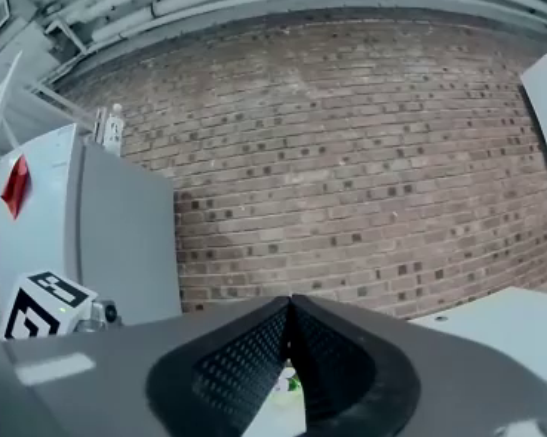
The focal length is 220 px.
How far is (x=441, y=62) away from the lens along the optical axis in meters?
0.88

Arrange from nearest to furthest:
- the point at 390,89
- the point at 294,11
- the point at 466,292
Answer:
the point at 466,292
the point at 390,89
the point at 294,11

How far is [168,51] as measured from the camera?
3.713 ft

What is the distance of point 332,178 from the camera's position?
3.100 ft

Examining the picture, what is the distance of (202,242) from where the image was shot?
1.01 metres

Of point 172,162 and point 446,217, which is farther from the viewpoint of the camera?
point 172,162

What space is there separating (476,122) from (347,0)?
1.10 m

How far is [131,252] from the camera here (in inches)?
26.26

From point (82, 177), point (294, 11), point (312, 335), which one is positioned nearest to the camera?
point (312, 335)

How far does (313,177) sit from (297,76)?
1.799 ft

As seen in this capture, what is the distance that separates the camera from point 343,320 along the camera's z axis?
0.280 ft

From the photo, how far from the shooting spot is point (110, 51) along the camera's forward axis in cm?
121.5

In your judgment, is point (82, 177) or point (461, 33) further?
point (461, 33)

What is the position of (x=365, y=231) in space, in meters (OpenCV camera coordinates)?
(0.391, 0.064, 0.913)

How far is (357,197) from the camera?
0.93 m

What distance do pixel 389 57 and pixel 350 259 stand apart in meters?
1.09

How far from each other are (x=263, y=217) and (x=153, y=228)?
1.465 feet

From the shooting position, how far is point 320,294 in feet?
3.03

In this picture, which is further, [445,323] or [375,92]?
[375,92]

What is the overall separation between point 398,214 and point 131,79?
5.745 ft

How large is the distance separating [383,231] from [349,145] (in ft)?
1.36

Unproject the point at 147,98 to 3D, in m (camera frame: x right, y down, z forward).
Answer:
(-0.764, -0.687, 1.117)

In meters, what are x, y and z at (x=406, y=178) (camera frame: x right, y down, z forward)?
(0.603, -0.169, 0.897)
